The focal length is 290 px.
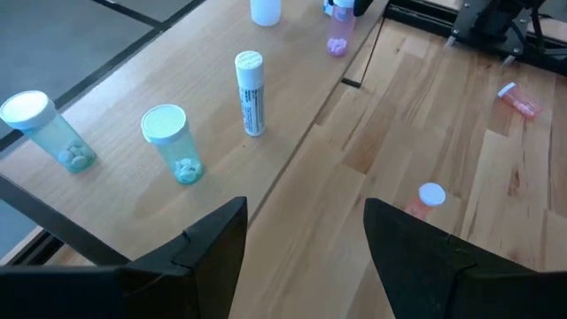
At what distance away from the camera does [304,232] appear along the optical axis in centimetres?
34.7

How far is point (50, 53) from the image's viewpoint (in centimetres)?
172.9

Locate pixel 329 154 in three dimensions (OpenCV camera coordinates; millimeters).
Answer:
(62, -10, 408)

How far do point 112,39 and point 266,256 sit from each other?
6.709ft

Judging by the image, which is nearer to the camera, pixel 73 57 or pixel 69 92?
pixel 69 92

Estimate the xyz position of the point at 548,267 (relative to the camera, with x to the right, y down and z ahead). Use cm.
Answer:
(30.8, 12.3, 33.2)

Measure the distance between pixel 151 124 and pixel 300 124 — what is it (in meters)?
0.121

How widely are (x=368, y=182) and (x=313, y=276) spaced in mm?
145

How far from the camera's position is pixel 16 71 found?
64.52 inches

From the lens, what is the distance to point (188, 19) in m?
0.329

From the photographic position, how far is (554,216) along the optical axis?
1.199 ft

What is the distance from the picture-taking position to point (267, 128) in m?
0.243

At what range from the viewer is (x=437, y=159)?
40.7 centimetres

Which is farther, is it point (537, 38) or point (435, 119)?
point (537, 38)

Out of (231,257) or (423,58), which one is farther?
(423,58)

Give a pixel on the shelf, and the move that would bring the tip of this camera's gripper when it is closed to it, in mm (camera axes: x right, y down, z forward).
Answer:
[292, 97], offset (-3, -77, 153)

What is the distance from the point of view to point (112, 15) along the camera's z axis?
1944 millimetres

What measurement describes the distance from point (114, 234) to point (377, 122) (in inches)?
14.76
